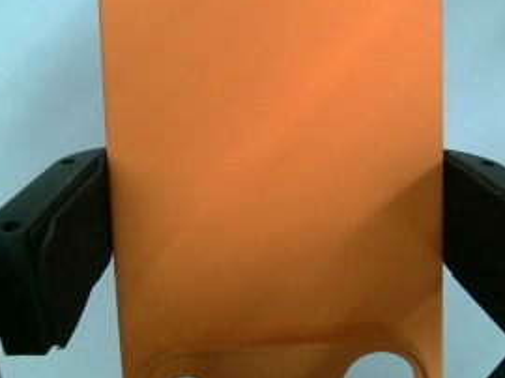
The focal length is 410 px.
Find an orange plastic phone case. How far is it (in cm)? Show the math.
Location: (272, 45)
Endpoints: (111, 172), (440, 172)
Size in pixels = 440 - 111 = 329 px
Actual size ≈ 6.8 cm
Distance from the camera = focal length × actual size / size in pixels = 410 × 6.8 / 329 = 8.5 cm
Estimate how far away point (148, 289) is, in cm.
8.5
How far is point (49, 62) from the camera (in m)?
0.185
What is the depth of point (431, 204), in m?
0.085
